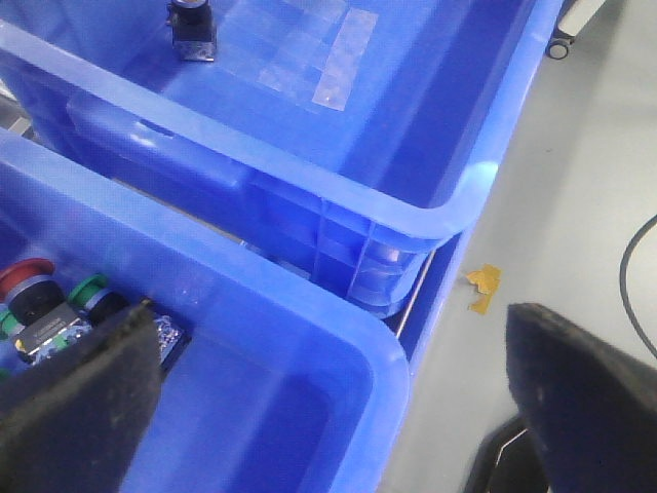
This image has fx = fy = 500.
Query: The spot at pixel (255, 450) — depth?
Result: The spot at pixel (255, 450) lies at roughly 0.315m from the camera.
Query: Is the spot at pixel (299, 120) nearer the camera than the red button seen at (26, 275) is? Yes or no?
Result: no
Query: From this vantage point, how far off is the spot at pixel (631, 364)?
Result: Measured from the camera, the spot at pixel (631, 364) is 0.083m away.
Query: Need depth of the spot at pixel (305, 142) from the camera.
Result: From the lens, the spot at pixel (305, 142) is about 0.415m away.
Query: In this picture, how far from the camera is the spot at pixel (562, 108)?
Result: Looking through the camera, the spot at pixel (562, 108) is about 1.252m away.
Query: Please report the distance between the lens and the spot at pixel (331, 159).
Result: Measured from the camera, the spot at pixel (331, 159) is 0.410m away.
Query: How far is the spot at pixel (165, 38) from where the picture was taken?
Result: The camera is separated from the spot at pixel (165, 38) by 0.449m.
